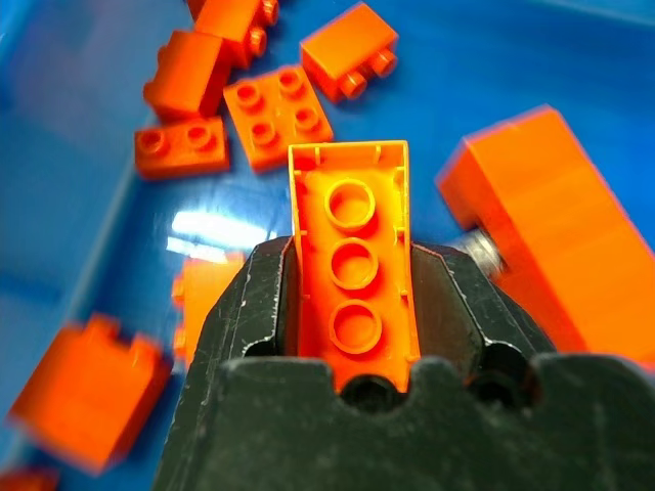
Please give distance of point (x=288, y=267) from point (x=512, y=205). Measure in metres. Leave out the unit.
0.062
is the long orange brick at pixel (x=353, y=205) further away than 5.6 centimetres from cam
yes
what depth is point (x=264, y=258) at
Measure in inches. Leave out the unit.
3.3
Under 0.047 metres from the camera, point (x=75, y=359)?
no
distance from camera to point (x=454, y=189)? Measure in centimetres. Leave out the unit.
12.4
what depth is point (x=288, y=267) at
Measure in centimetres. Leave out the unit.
8.2
